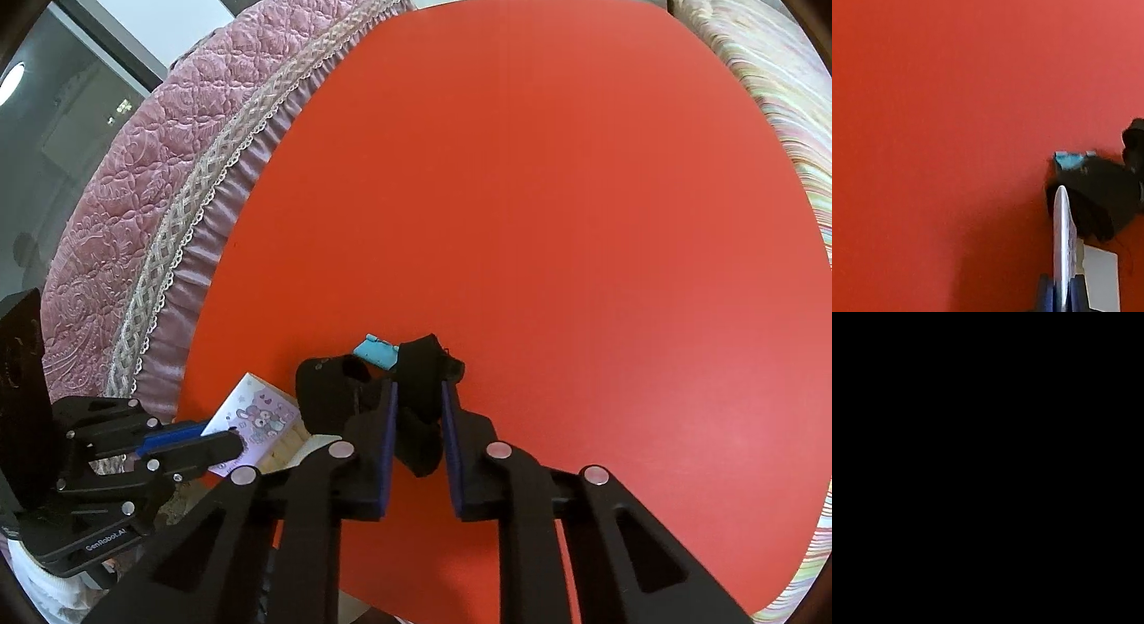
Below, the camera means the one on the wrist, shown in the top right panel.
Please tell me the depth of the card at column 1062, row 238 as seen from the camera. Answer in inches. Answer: It's roughly 4.8 in from the lens.
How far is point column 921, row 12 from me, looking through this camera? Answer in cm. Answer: Around 25.2 cm.
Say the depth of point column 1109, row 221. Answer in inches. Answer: The camera is 5.6 in from point column 1109, row 221.
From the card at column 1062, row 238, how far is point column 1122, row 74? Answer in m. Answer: My estimate is 0.167 m.
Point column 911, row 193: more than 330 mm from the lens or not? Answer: No.
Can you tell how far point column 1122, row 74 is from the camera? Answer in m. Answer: Around 0.241 m.
